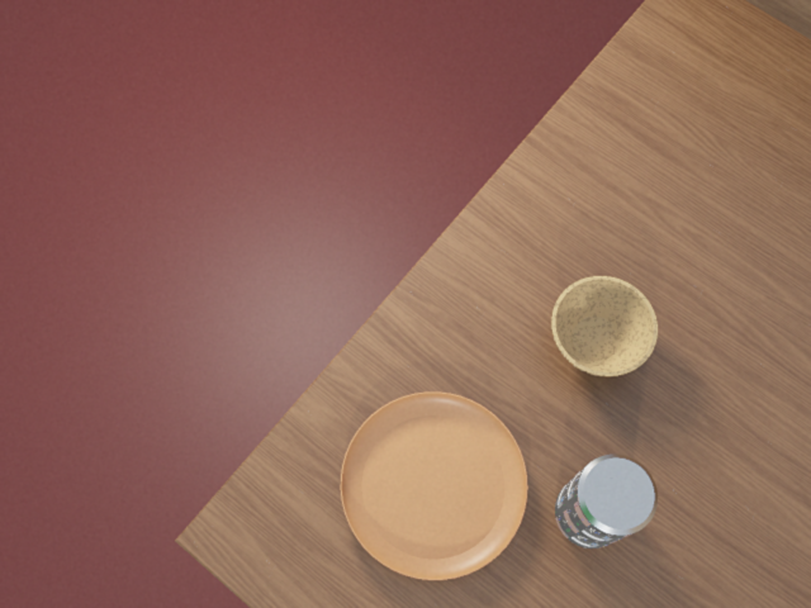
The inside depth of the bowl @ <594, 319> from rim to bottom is 41 millimetres.
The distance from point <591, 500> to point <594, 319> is 234 millimetres.
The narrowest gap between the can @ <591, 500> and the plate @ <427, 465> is 29 millimetres.
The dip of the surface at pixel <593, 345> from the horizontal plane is 0°.
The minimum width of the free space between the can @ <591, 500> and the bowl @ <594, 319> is 89 millimetres.
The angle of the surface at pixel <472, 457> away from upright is 90°.
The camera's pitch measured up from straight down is 20°.
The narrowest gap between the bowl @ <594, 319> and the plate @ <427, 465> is 86 millimetres.
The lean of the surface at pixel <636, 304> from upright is 22°.
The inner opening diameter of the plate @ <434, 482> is 172 millimetres.
